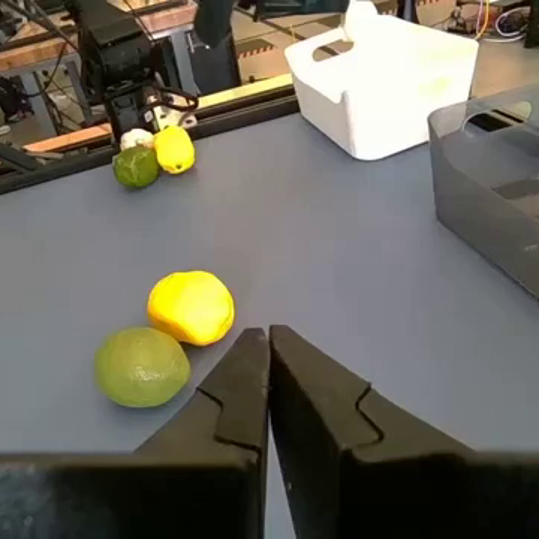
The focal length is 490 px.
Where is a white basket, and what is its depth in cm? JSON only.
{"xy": [372, 90], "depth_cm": 46.1}
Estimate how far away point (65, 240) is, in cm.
50.9
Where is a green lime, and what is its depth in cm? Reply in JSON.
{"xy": [142, 367], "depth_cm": 28.7}
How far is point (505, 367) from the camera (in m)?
0.279
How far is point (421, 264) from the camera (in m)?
0.365
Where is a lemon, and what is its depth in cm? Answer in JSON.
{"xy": [189, 300], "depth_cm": 31.8}
